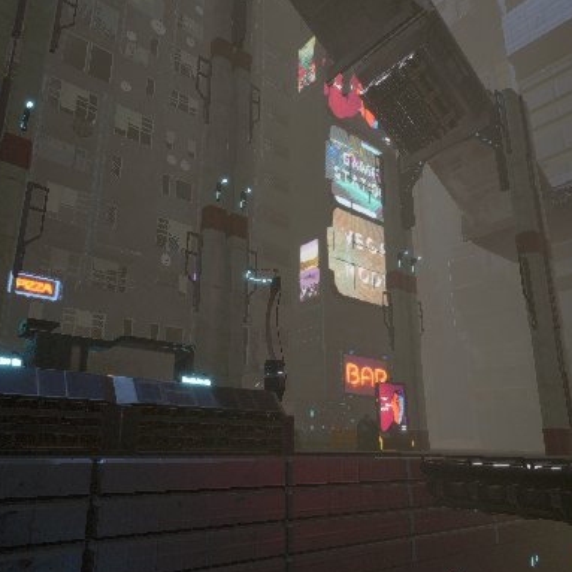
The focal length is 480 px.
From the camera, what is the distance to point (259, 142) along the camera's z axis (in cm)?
3359

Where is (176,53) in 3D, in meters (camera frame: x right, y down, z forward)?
(-7.09, -14.86, 30.78)

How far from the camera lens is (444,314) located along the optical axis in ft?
203

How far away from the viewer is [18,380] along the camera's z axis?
36.1ft

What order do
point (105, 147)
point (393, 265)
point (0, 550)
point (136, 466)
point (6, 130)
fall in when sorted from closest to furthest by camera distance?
point (0, 550) → point (136, 466) → point (6, 130) → point (105, 147) → point (393, 265)

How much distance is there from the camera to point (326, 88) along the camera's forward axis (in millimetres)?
38609

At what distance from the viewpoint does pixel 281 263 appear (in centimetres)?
3585

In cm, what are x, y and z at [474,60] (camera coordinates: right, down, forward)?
(2435, -2942, 6591)

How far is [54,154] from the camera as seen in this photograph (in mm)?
24605

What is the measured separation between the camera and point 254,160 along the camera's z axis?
30255 mm

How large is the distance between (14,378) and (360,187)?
31.5 metres

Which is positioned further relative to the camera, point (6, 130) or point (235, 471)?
point (6, 130)

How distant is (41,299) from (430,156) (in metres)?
22.8

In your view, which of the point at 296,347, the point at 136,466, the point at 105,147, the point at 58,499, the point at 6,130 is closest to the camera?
the point at 58,499

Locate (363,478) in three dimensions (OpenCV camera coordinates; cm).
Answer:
(265, 673, 1662)

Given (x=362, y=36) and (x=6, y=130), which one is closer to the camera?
(x=6, y=130)

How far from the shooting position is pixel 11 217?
15.0 metres

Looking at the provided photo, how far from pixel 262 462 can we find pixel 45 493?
6104 mm

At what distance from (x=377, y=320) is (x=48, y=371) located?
27481 millimetres

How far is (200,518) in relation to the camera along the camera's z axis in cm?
1230

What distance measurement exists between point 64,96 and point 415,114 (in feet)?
60.8

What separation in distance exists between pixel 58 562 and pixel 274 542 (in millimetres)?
6090
